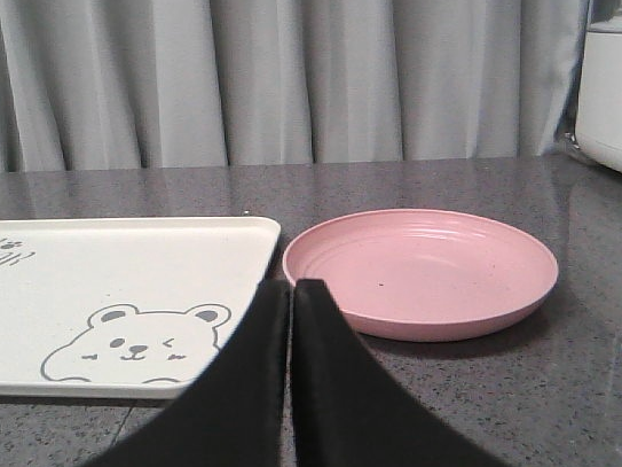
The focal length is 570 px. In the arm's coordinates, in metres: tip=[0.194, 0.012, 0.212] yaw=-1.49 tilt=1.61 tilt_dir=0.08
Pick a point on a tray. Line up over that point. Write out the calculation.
Tray: pixel (80, 306)
Where the gripper would land: below the picture
Gap right in the picture ≈ -0.169 m
Gap up in the picture ≈ 0.278 m
Picture right, in the arm's axes = (cos(yaw), sin(yaw)) = (cos(-1.49), sin(-1.49)) = (0.081, -0.997)
Picture up, in the arm's axes = (-sin(yaw), cos(yaw)) = (0.997, 0.081)
Move = gap right × picture right + gap up × picture up = -0.169 × (0.081, -0.997) + 0.278 × (0.997, 0.081) = (0.263, 0.191) m
New position = tip + move = (0.194, 0.012) + (0.263, 0.191) = (0.457, 0.203) m
Length of the move = √(0.263² + 0.191²) = 0.325 m
Lined up to begin with (within 0.02 m)? 0.325 ≥ 0.02, so no
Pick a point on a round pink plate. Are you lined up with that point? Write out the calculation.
Round pink plate: pixel (411, 274)
Where the gripper would land: below the picture
Gap right in the picture ≈ 0.087 m
Gap up in the picture ≈ 0.294 m
Picture right, in the arm's axes = (cos(yaw), sin(yaw)) = (cos(-1.49), sin(-1.49)) = (0.081, -0.997)
Picture up, in the arm's axes = (-sin(yaw), cos(yaw)) = (0.997, 0.081)
Move = gap right × picture right + gap up × picture up = 0.087 × (0.081, -0.997) + 0.294 × (0.997, 0.081) = (0.300, -0.063) m
New position = tip + move = (0.194, 0.012) + (0.300, -0.063) = (0.494, -0.051) m
Length of the move = √(0.300² + (-0.063)²) = 0.307 m
Lined up (within 0.02 m)? 0.307 ≥ 0.02, so no
